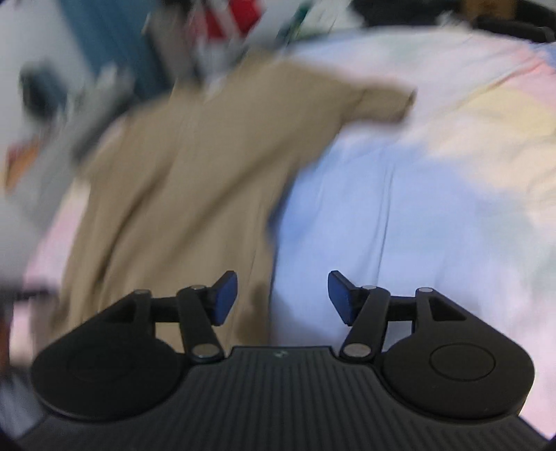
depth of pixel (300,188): 23.9cm
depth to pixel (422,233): 17.4cm
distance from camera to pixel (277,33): 135.9cm
